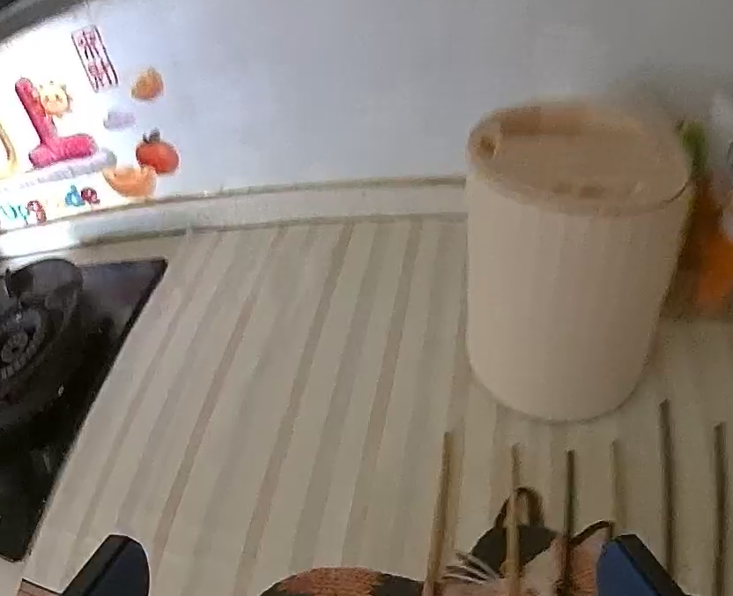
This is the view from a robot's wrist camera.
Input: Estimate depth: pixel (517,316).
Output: 324 millimeters
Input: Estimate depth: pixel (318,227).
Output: 595 millimeters
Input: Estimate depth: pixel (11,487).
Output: 407 millimeters
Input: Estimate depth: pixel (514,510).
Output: 331 millimeters
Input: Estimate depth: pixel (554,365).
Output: 333 millimeters
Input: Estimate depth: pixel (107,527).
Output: 370 millimeters
